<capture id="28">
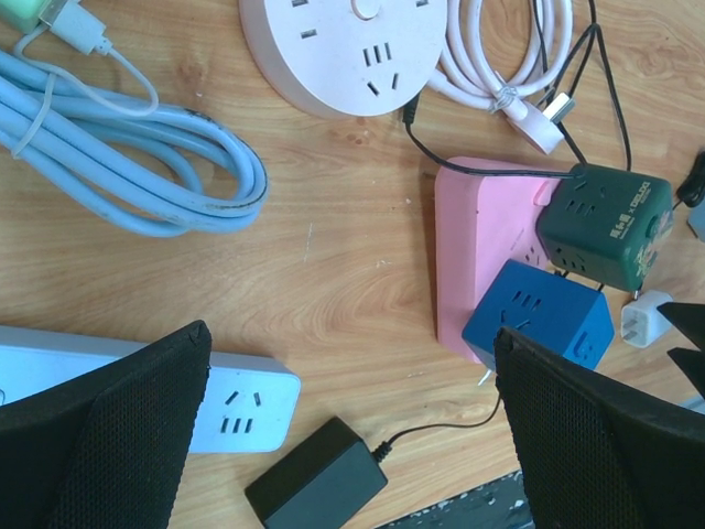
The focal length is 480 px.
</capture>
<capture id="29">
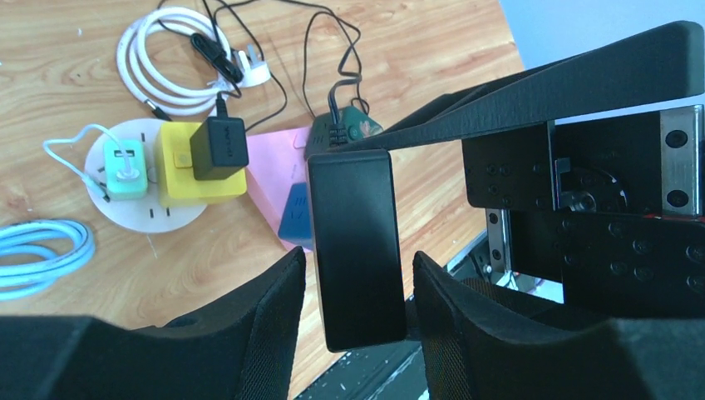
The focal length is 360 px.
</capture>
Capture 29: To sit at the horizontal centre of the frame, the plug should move right.
